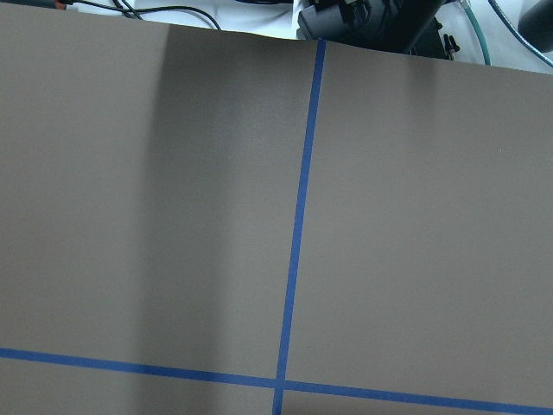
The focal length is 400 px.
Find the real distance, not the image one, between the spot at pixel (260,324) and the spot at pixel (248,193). 151 mm
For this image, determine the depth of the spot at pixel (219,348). 447 mm
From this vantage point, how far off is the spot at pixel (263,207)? 465 mm
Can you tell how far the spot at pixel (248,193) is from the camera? 465 mm
